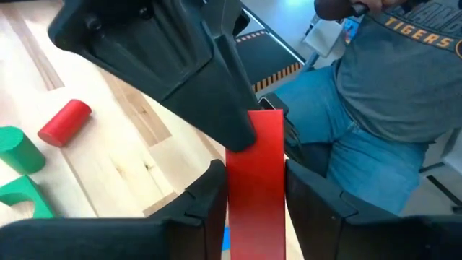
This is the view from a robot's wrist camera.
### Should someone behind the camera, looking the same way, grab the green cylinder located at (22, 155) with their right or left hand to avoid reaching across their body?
left

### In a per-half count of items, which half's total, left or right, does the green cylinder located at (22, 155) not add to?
right

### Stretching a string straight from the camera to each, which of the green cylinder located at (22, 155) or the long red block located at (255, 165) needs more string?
the green cylinder

